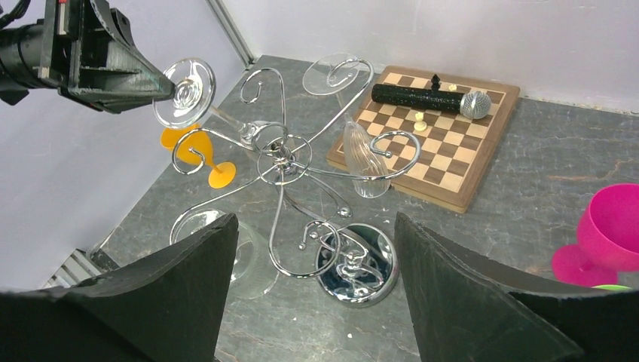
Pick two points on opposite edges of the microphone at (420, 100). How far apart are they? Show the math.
Actual size ≈ 23.3 cm
Edge pixels: (372, 97), (490, 106)
Size in the image = sqrt((490 - 372)^2 + (106 - 97)^2) = 118 px
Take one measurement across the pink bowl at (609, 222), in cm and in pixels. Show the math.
Actual size ≈ 8.7 cm
Edge pixels: (607, 187), (607, 267)
Size in the image = 267 - 187 = 80 px
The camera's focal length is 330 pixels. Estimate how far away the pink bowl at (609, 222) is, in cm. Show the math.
Depth = focal length * actual size / size in the image = 330 * 8.7 / 80 = 35.9 cm
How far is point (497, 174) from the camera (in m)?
0.57
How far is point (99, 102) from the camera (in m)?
0.31
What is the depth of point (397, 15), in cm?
66.3
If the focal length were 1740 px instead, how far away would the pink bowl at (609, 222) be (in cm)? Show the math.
Depth = focal length * actual size / size in the image = 1740 * 8.7 / 80 = 189.2 cm
